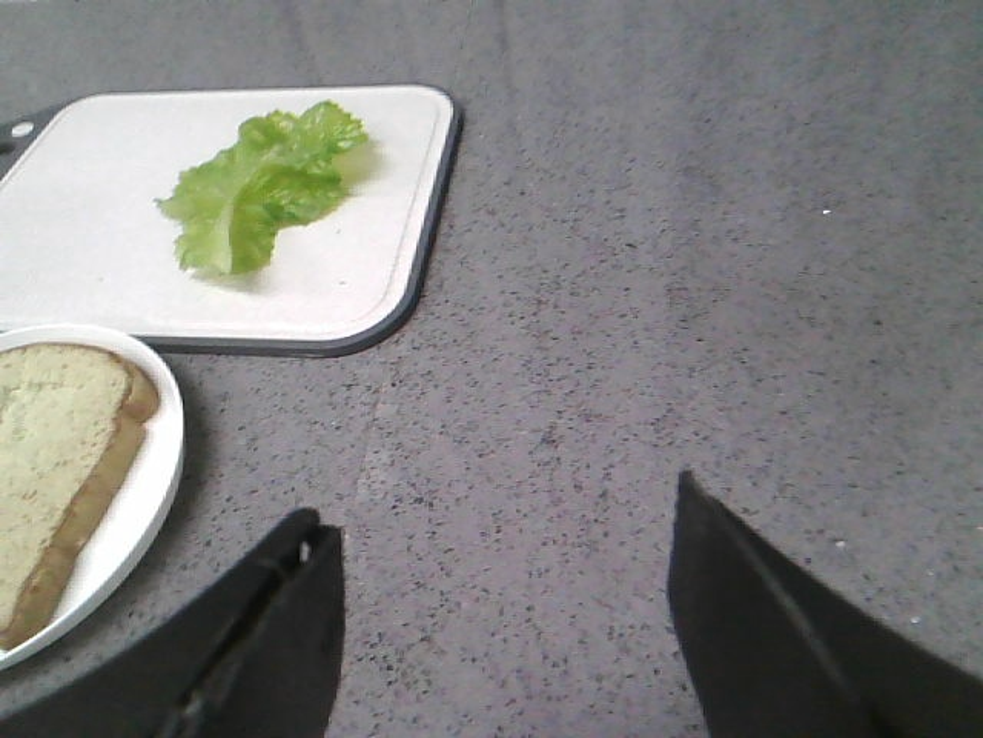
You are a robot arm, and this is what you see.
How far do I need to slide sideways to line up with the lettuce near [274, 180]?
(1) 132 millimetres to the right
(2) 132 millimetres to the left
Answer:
2
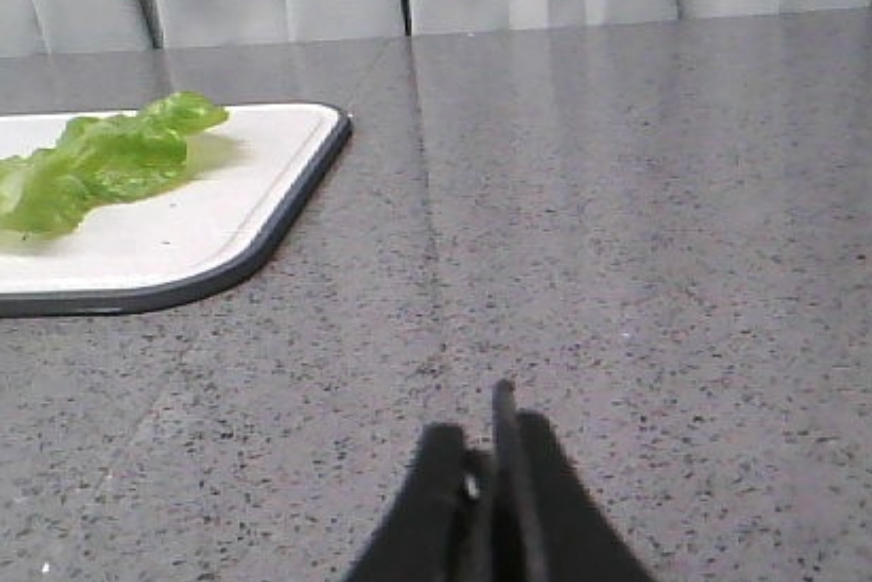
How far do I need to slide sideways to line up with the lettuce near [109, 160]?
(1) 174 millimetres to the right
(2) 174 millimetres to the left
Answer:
2
